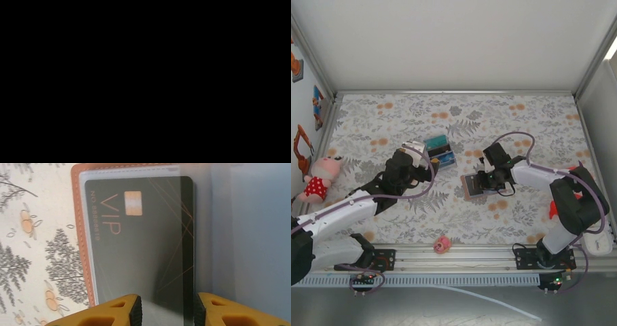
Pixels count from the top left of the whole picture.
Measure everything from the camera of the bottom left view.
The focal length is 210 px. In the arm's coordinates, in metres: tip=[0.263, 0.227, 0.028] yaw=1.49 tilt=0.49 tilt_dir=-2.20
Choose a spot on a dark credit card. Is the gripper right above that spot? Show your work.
Dark credit card: at (140, 255)
Where the gripper would land: (173, 297)
Gap right in the image: about -0.017 m
Gap up in the image: about 0.020 m
Image right, in the arm's axes = (cos(yaw), sin(yaw)) = (cos(1.49), sin(1.49)) = (0.081, 0.997)
Image up, in the arm's axes = (-sin(yaw), cos(yaw)) = (-0.997, 0.081)
Move = gap right * image right + gap up * image up = -0.017 * (0.081, 0.997) + 0.020 * (-0.997, 0.081) = (-0.021, -0.015) m
Target = tip + move = (0.263, 0.227) + (-0.021, -0.015) = (0.242, 0.212) m
Distance to move = sqrt((-0.021)^2 + (-0.015)^2) = 0.026 m
Lined up (within 0.02 m)? 0.026 >= 0.02, so no
